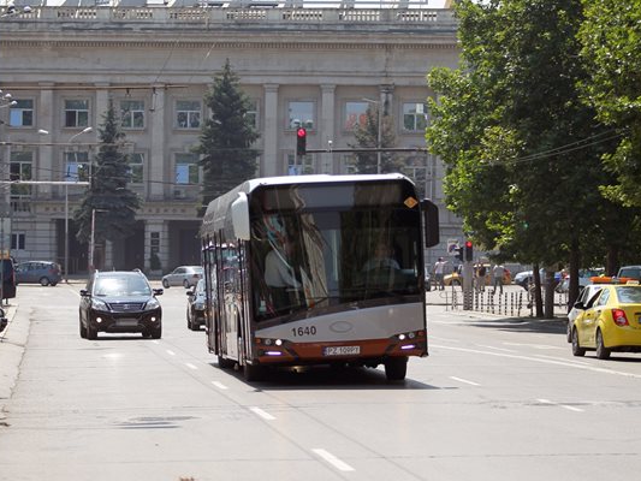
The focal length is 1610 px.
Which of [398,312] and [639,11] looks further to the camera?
[639,11]

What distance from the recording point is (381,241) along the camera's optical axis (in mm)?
22651

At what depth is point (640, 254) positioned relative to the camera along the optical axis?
56.8 metres

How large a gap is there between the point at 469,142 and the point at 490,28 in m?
4.54

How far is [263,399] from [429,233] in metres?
3.45

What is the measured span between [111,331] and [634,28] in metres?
15.2

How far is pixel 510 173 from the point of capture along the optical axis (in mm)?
54737

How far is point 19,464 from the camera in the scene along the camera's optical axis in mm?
13831

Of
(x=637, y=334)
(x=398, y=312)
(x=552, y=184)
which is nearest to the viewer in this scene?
(x=398, y=312)

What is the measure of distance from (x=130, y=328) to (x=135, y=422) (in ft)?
77.6

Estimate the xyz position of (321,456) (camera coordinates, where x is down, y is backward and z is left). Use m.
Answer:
(1.87, -13.98, -0.01)

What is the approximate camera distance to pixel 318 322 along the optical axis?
22266 millimetres

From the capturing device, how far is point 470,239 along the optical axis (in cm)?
6458

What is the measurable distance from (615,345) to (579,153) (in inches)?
893

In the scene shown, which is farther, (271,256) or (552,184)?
(552,184)

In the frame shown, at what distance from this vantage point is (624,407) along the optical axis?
63.4 ft

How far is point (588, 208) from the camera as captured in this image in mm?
52315

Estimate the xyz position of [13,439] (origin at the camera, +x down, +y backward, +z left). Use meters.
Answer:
(1.98, -16.04, 3.05)

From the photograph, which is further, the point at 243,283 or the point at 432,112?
the point at 432,112

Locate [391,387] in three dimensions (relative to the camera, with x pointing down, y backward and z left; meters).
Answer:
(2.06, -22.57, -0.99)

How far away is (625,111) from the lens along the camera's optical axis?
36.2 metres

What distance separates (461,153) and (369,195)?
120 feet

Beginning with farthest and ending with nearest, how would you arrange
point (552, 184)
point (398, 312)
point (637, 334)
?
point (552, 184) > point (637, 334) > point (398, 312)
